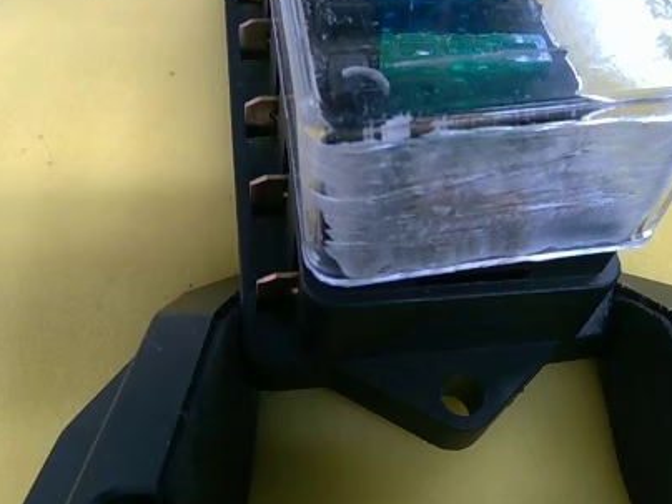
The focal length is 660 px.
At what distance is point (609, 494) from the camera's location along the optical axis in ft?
0.292

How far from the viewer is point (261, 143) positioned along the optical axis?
98mm

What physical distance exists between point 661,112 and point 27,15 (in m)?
0.126

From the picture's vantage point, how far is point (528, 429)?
9.3 cm

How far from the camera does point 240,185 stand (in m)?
0.093

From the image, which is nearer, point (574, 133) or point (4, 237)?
point (574, 133)

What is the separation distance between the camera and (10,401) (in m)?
0.095

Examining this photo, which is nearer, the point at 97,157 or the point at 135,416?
the point at 135,416

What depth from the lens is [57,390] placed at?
0.316 feet

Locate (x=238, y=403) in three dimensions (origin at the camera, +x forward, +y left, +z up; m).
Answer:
(0.081, 0.012, -0.019)

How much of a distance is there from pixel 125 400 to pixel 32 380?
0.126 ft

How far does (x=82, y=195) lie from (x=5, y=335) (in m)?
0.026

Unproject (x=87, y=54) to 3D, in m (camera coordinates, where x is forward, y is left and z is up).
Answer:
(0.132, 0.050, 0.040)

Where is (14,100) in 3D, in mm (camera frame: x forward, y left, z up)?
(125, 61, 29)

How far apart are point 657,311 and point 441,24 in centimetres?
4.2

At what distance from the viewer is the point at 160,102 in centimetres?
12.4

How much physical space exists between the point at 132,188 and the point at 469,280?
6.5 cm

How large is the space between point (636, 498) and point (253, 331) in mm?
52

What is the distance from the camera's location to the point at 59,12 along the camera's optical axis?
0.456 ft

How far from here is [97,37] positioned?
0.135m

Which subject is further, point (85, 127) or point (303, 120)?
point (85, 127)
